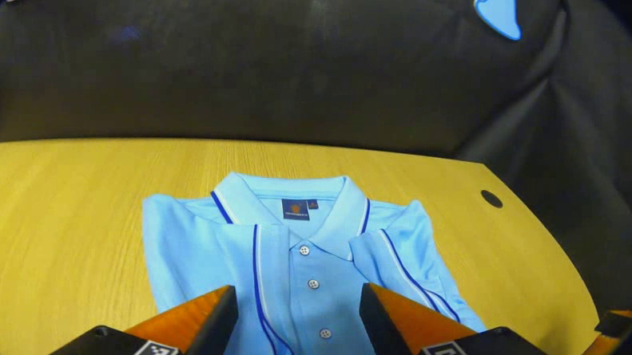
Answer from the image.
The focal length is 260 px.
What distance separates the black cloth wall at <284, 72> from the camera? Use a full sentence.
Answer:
The distance between the camera and the black cloth wall at <284, 72> comes out to 28.1 centimetres.
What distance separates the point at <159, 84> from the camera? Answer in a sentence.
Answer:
The distance between the camera and the point at <159, 84> comes out to 24.4 centimetres.
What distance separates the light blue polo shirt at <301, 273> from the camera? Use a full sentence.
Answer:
The distance between the camera and the light blue polo shirt at <301, 273> comes out to 18.0 centimetres.
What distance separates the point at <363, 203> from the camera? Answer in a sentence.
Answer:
The distance between the camera and the point at <363, 203> comes out to 25.3 centimetres.
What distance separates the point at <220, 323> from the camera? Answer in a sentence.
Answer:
The distance between the camera and the point at <220, 323> comes out to 10.1 centimetres.
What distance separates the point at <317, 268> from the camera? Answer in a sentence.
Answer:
The distance between the camera and the point at <317, 268> comes out to 18.6 centimetres.
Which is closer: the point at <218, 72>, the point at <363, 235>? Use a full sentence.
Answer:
Looking at the point at <218, 72> and the point at <363, 235>, the camera sits closer to the point at <363, 235>.
